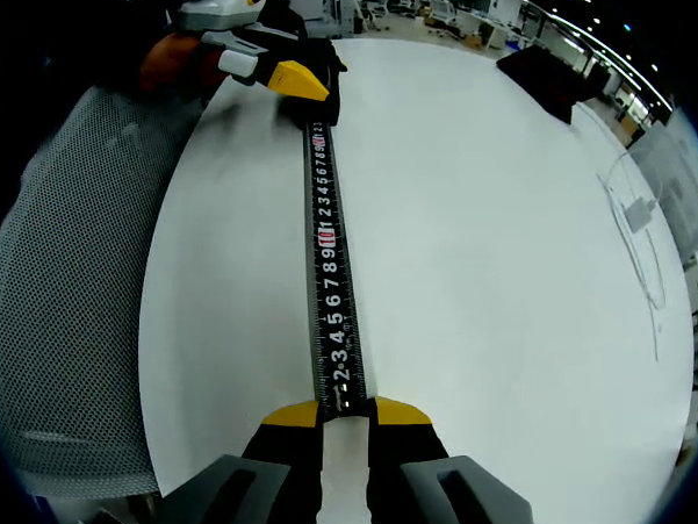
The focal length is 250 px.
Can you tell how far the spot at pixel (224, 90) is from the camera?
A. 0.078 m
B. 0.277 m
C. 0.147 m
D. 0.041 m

B. 0.277 m

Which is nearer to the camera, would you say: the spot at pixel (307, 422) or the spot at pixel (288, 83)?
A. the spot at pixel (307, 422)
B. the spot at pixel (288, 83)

A. the spot at pixel (307, 422)

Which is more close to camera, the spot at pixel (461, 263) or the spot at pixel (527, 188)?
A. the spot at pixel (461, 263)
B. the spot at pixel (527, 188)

A. the spot at pixel (461, 263)

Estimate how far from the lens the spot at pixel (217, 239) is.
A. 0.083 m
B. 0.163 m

B. 0.163 m

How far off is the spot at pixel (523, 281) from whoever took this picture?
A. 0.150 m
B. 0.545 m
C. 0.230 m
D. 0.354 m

A. 0.150 m

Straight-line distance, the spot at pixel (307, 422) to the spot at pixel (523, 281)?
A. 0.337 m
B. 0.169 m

B. 0.169 m

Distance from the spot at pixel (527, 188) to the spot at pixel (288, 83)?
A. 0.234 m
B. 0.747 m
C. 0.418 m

A. 0.234 m

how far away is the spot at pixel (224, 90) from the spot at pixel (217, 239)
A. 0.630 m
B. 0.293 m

B. 0.293 m

